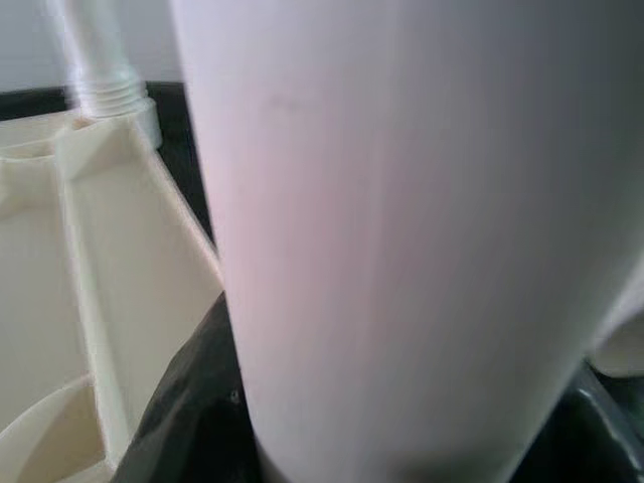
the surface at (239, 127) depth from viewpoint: 2 inches.
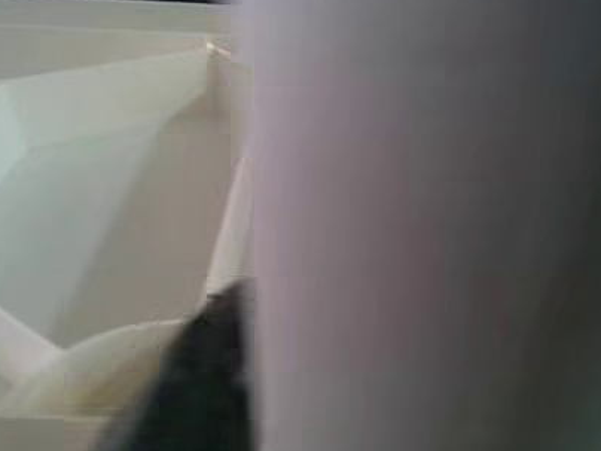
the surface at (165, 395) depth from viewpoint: 3 inches.
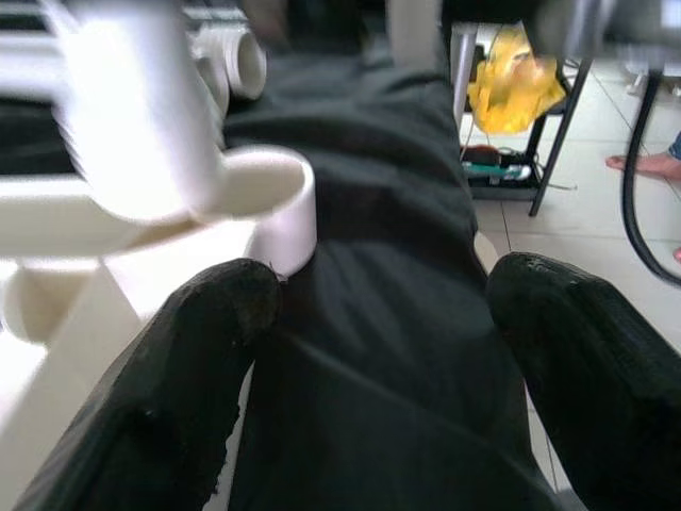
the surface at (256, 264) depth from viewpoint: 4 inches.
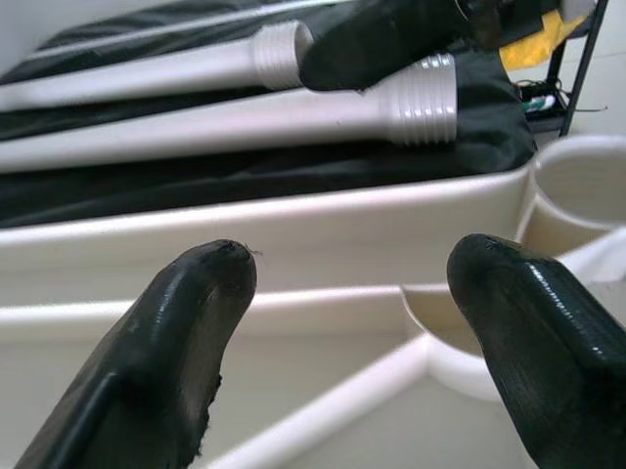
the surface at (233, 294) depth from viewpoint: 3 inches.
